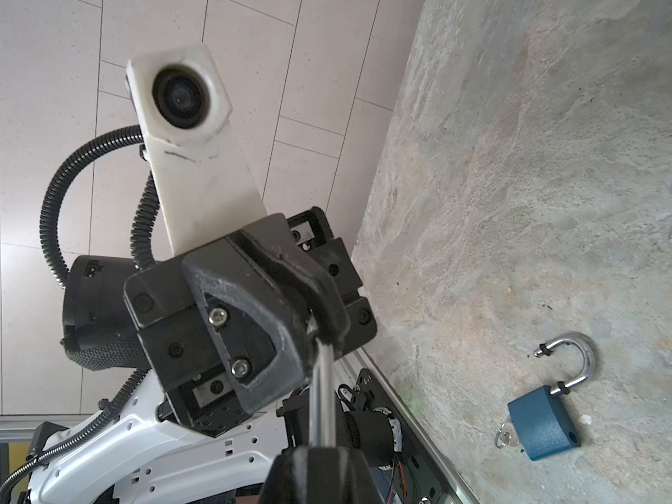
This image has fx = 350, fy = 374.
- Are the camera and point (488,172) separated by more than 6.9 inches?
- yes
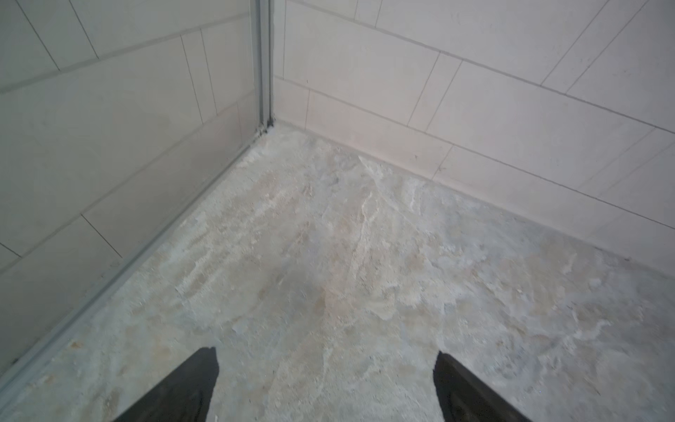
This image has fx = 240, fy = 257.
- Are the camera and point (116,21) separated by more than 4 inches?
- yes
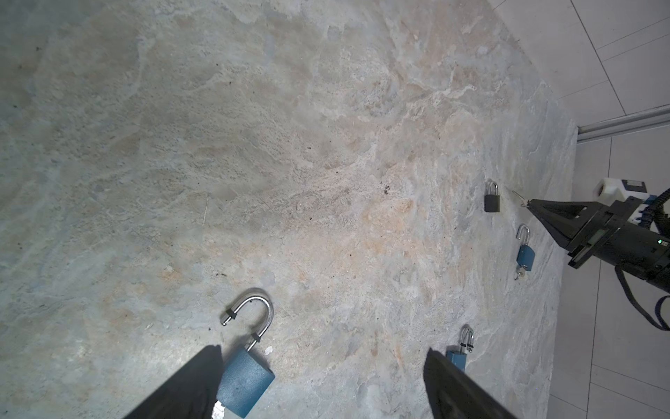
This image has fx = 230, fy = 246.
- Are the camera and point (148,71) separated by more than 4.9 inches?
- yes
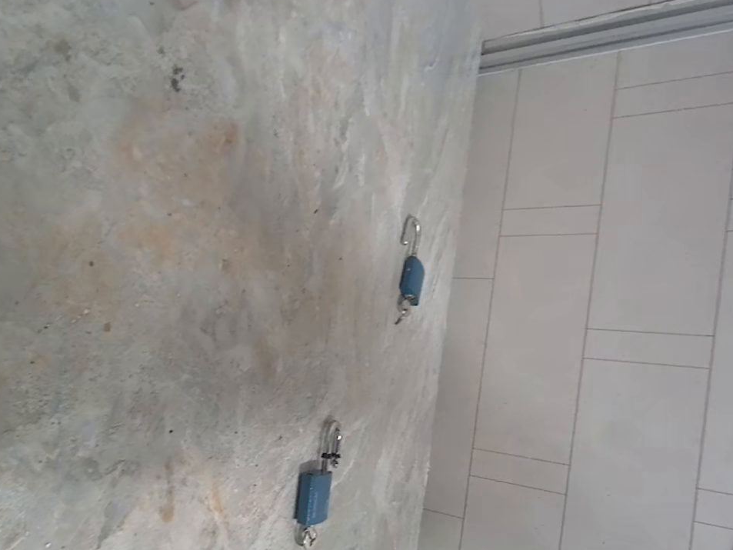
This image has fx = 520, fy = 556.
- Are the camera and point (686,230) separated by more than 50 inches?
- no
